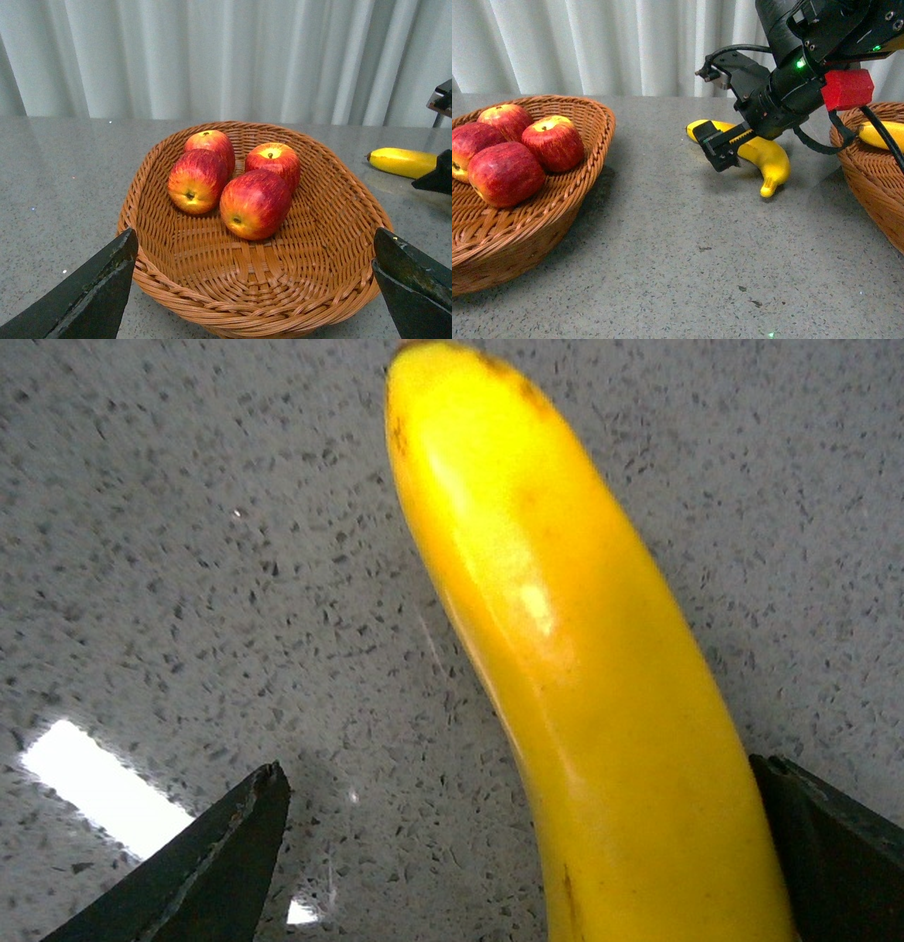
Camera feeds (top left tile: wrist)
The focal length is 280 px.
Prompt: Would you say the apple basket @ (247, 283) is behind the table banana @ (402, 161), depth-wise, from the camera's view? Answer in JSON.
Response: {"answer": false}

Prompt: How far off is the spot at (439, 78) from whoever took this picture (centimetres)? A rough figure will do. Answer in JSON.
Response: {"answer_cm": 59}

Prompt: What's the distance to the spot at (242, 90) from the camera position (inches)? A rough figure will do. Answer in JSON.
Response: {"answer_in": 25}

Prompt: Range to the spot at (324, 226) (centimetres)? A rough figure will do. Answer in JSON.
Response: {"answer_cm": 31}

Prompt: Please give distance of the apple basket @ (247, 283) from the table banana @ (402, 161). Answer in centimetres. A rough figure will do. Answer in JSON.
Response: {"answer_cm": 34}

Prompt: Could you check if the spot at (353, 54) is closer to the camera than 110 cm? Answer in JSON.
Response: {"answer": true}

